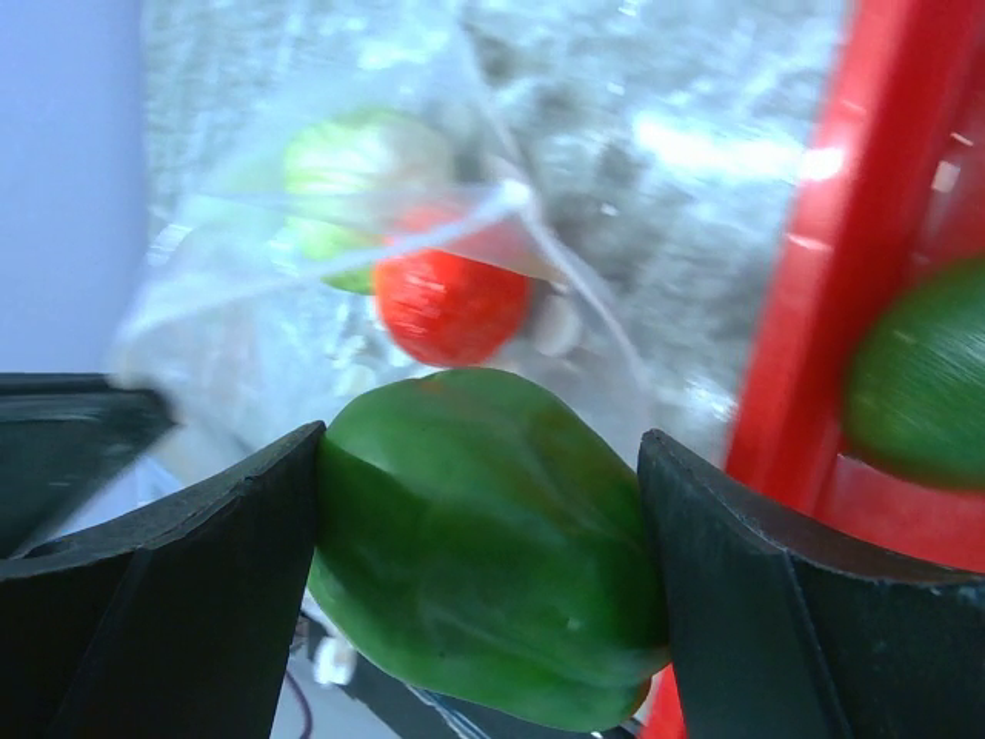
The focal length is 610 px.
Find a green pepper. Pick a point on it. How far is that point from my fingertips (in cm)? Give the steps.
Where the fingertips would meet: pixel (483, 441), depth ≈ 14.9 cm
Green pepper: pixel (484, 565), depth ≈ 11.5 cm
Ahead = object depth - fingertip depth = 11.5 - 14.9 = -3.4 cm
Right of the fingertips ≈ 0.1 cm
Down from the fingertips ≈ 1.9 cm
Straight-line distance = sqrt(ahead^2 + right^2 + down^2) = sqrt((-3.4)^2 + 0.1^2 + 1.9^2) = 3.9 cm
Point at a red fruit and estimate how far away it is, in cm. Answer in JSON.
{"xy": [453, 308], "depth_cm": 26.0}
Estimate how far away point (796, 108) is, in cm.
23.3
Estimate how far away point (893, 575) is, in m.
0.061
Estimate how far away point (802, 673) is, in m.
0.067
